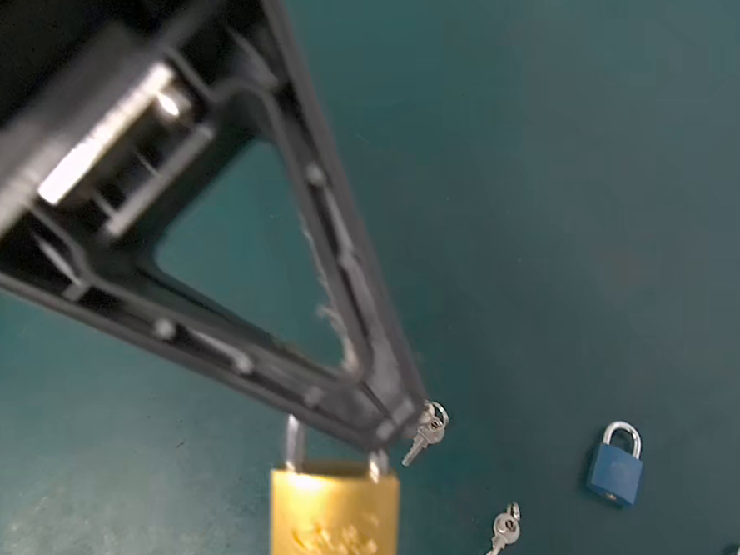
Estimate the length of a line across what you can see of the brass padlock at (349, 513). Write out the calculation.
Actual size ≈ 2.5 cm
Edge pixels: (271, 510), (398, 515)
Size in pixels = sqrt((398 - 271)^2 + (515 - 510)^2) = 127 px
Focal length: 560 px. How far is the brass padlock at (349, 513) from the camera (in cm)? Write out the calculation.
Distance from the camera = focal length * actual size / size in pixels = 560 * 2.5 / 127 = 11.0 cm
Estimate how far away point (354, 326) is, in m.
0.10
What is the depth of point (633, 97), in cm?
44.0
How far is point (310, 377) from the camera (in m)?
0.10
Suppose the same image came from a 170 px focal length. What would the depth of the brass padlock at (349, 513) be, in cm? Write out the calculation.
Distance from the camera = focal length * actual size / size in pixels = 170 * 2.5 / 127 = 3.3 cm
